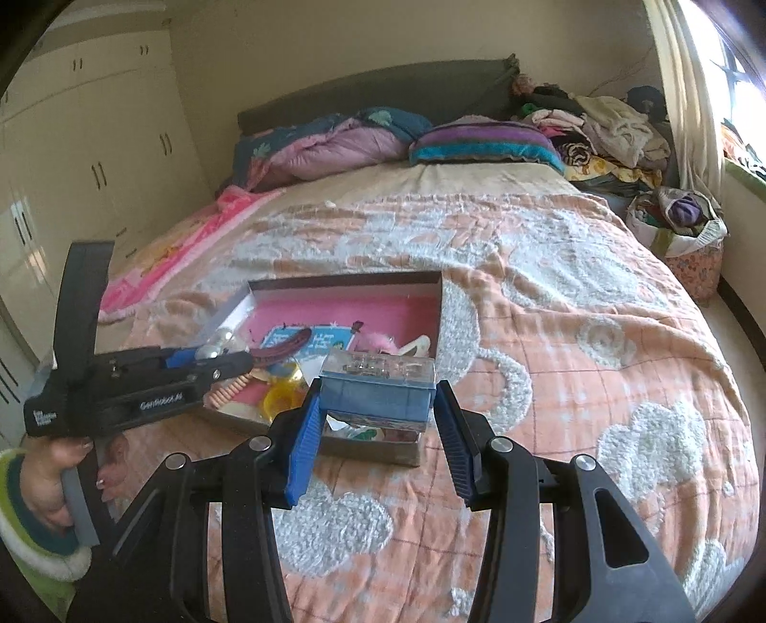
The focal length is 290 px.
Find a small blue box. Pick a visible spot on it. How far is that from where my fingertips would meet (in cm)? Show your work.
Where the fingertips would meet: pixel (383, 395), depth ~ 12.9 cm
Small blue box: pixel (365, 388), depth ~ 10.2 cm
Ahead = object depth - fingertip depth = 10.2 - 12.9 = -2.7 cm
Right of the fingertips ~ -0.6 cm
Down from the fingertips ~ -1.0 cm
Total distance = sqrt(ahead**2 + right**2 + down**2) = sqrt((-2.7)**2 + (-0.6)**2 + (-1.0)**2) = 2.9 cm
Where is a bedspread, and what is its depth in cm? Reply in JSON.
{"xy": [570, 336], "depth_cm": 26.6}
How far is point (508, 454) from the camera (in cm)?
6.7
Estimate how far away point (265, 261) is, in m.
0.54
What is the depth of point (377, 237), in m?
0.56
